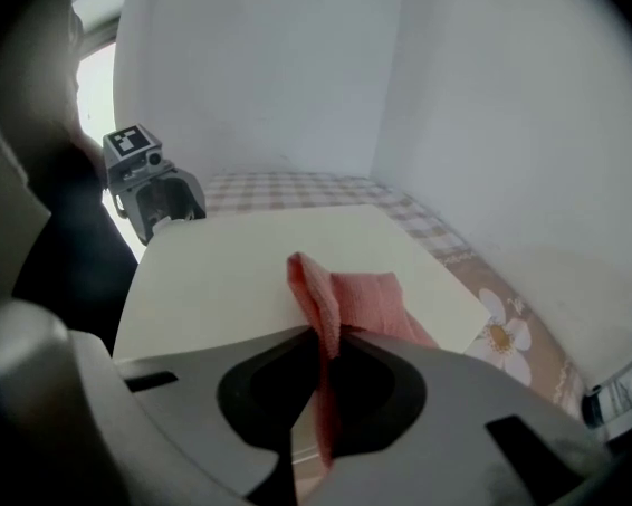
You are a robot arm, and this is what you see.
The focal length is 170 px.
### Which is closer to where the photo was taken from, the spot at column 420, row 188 or the slab at column 259, row 260?
The slab at column 259, row 260.

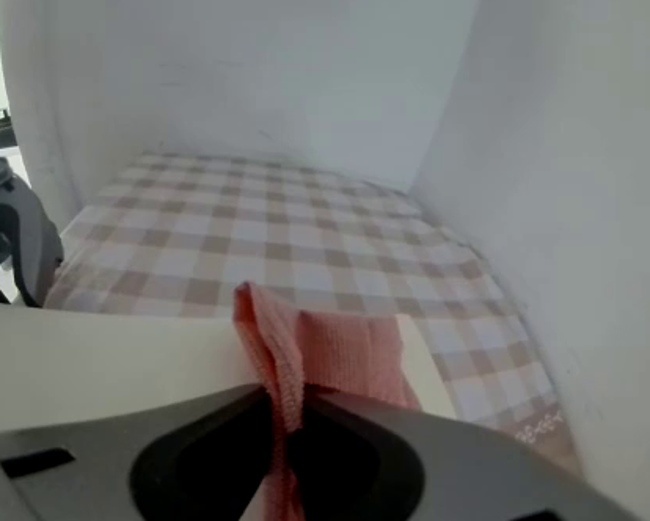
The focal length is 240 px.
### Which is closer to where the photo was taken from, the spot at column 445, row 160 or the slab at column 94, row 349?
The slab at column 94, row 349.

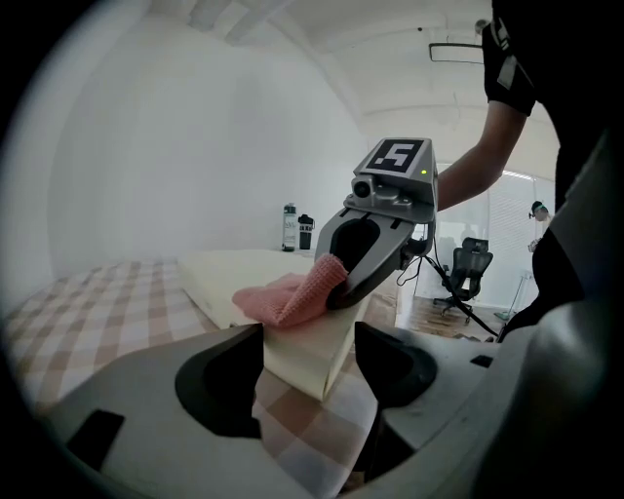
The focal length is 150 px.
### Which is closer to where the photo was taken from, the spot at column 429, row 220 or the spot at column 384, row 148?
The spot at column 429, row 220.

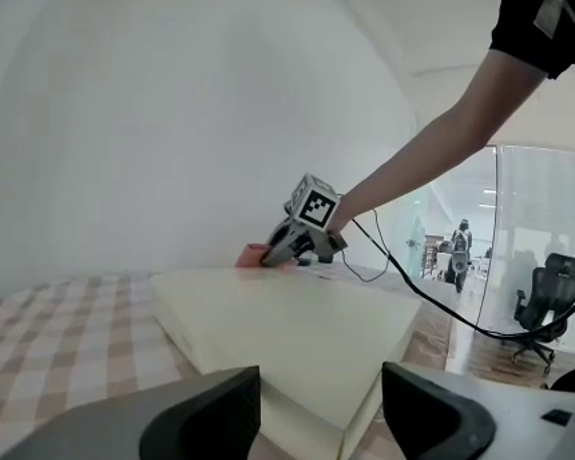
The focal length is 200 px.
### Which is closer to where the photo was taken from, the spot at column 448, row 193 or the spot at column 155, row 262?
The spot at column 155, row 262.

